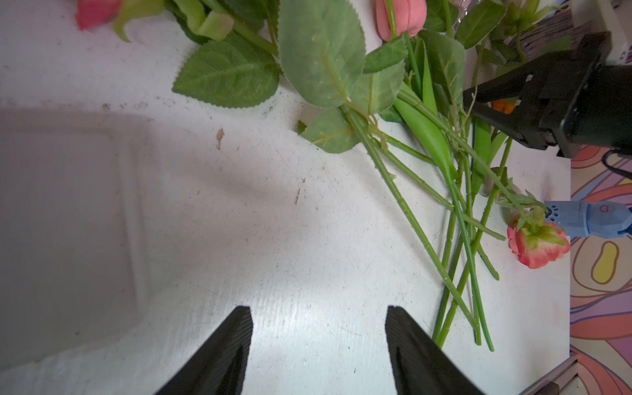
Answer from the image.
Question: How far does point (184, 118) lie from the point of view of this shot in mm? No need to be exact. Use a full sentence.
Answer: As far as I can tell, point (184, 118) is 113 mm from the camera.

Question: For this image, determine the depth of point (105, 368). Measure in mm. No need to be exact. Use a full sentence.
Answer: From where the picture was taken, point (105, 368) is about 95 mm away.

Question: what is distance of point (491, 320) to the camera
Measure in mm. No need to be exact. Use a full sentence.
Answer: The z-distance from the camera to point (491, 320) is 293 mm.

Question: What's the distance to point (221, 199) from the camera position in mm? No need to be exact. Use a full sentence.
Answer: As far as I can tell, point (221, 199) is 121 mm from the camera.

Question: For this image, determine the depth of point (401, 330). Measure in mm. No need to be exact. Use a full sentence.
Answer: From the viewpoint of this photo, point (401, 330) is 80 mm away.

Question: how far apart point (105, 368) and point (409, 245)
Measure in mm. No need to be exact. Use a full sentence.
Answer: From point (105, 368) to point (409, 245) it is 210 mm.

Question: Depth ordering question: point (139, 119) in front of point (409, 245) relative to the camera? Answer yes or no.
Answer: Yes.

